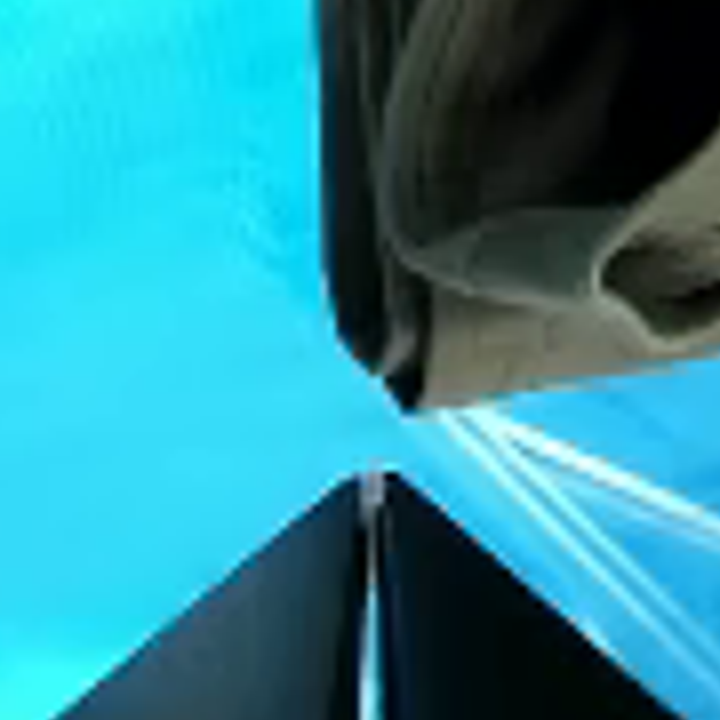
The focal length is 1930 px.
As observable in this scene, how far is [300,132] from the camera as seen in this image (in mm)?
308

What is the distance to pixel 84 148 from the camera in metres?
0.30

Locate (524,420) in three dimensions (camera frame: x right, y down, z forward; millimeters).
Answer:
(29, 11, 343)

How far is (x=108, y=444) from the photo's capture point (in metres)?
0.32

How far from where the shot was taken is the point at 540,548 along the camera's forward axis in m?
0.35

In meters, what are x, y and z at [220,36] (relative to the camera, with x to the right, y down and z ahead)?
(-0.022, -0.051, 0.298)

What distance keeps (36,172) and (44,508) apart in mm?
58

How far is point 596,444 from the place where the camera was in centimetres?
34.9

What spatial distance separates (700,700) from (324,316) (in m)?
0.12

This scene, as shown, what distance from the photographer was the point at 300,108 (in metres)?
0.31

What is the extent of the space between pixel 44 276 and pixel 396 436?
6.9cm

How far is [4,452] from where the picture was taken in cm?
31.2

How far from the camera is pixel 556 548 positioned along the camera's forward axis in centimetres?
35.6

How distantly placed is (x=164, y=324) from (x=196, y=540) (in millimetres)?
40

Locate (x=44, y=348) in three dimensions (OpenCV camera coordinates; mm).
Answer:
(-51, -2, 308)

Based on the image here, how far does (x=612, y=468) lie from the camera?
0.35 meters

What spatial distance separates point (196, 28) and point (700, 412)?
4.78 inches
